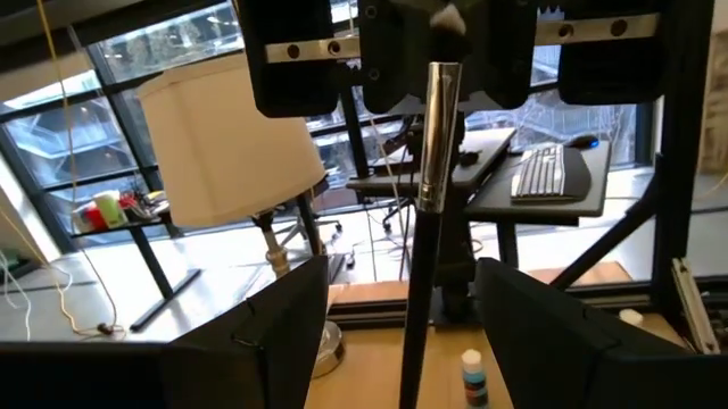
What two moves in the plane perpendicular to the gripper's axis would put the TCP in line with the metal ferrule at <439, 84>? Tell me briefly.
Move 0.9 cm to the right and 5.3 cm up.

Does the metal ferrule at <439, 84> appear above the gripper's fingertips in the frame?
Yes.

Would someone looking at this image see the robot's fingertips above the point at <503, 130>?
No.

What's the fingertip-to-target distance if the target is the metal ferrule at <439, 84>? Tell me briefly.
My estimate: 5.4 cm.

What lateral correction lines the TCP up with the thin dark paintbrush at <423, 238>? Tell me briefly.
I'd say 0.7 cm to the right.

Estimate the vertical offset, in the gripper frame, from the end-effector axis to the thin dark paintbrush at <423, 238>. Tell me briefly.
0.8 cm up in the wrist view.

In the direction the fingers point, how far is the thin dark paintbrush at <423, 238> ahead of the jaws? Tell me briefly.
Looks like 0.7 cm.

